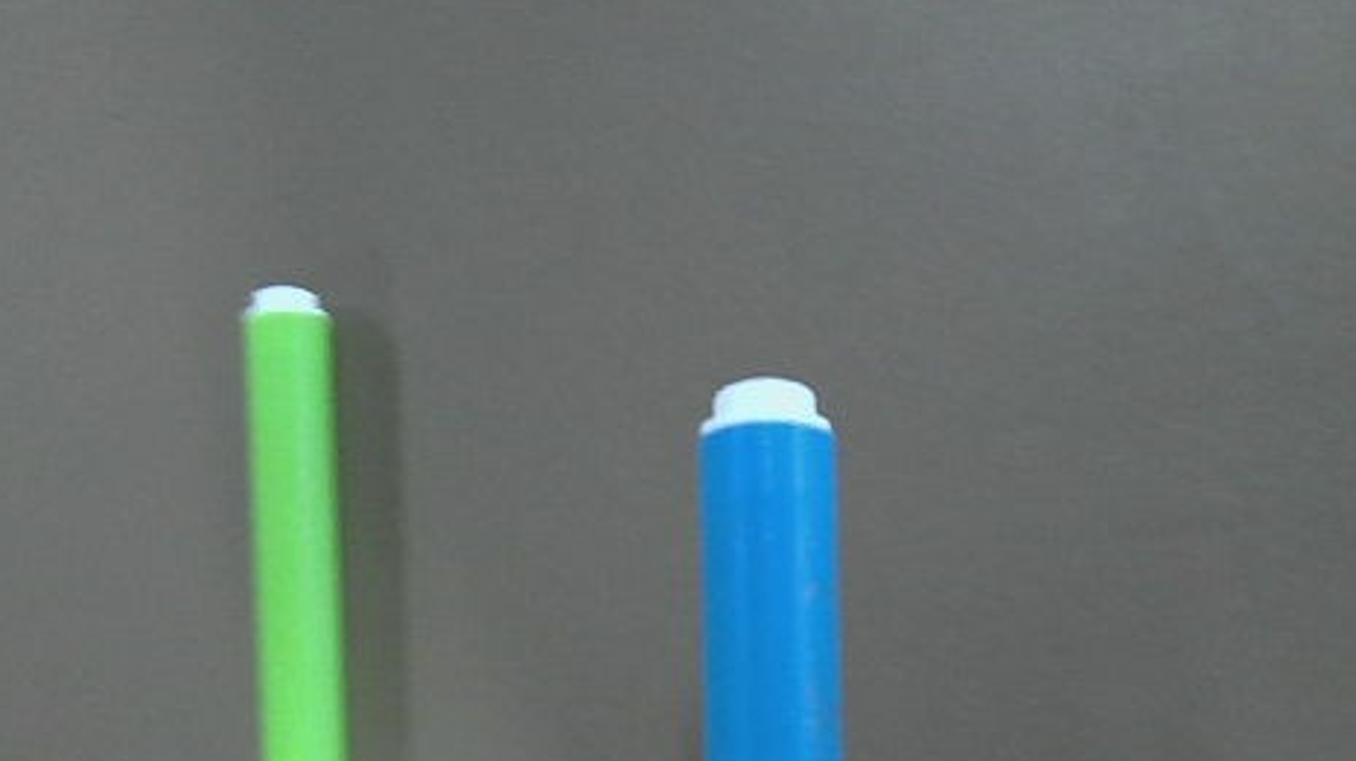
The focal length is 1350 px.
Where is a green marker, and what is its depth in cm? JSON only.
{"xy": [287, 325], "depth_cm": 24.9}
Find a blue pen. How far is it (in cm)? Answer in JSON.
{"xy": [771, 575], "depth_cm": 13.8}
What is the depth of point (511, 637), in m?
0.255
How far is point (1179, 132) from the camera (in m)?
0.237
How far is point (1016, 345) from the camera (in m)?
0.241
